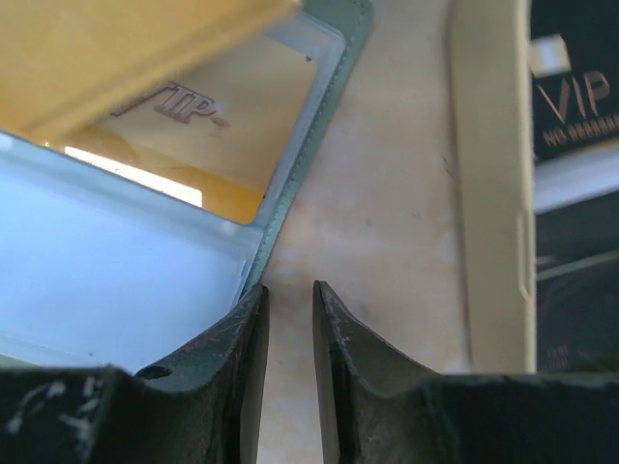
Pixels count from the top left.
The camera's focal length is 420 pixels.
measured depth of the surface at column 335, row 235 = 14.9 cm
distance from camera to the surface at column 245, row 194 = 13.8 cm
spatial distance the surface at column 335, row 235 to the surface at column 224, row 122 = 5.4 cm
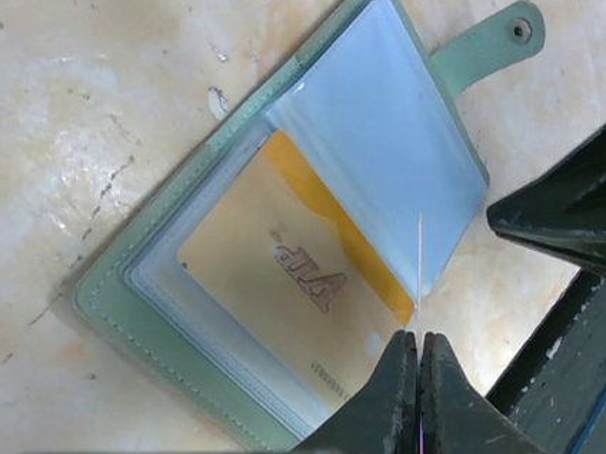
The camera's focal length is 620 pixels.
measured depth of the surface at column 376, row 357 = 22.2 cm
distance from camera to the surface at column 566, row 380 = 31.8 cm
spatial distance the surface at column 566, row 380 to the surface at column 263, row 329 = 20.9 cm
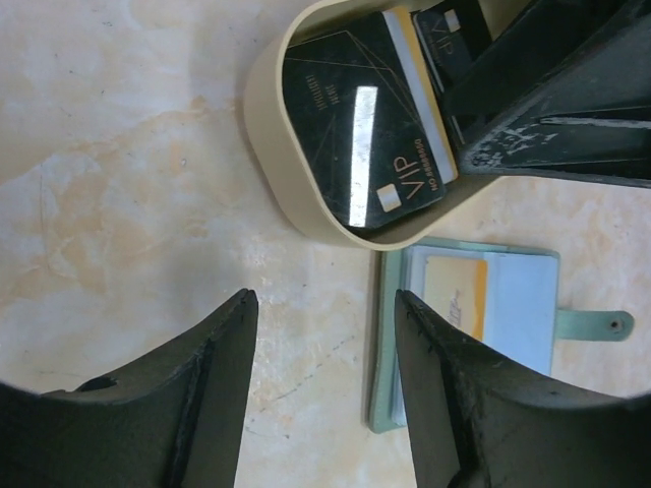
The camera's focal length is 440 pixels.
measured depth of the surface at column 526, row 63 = 21.7 cm
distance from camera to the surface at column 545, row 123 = 16.8 cm
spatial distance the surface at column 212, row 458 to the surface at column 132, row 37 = 15.7 cm
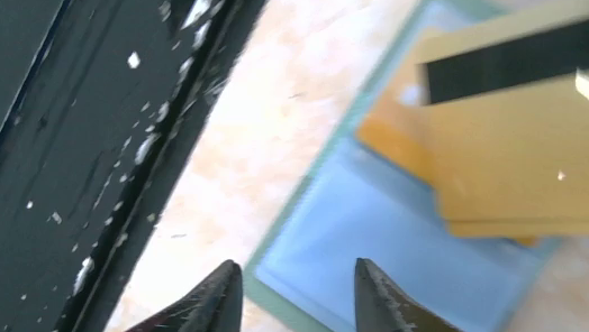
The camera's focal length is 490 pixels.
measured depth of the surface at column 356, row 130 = 20.1 cm
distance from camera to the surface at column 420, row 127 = 19.6 cm
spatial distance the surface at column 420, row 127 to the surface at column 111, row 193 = 13.7 cm
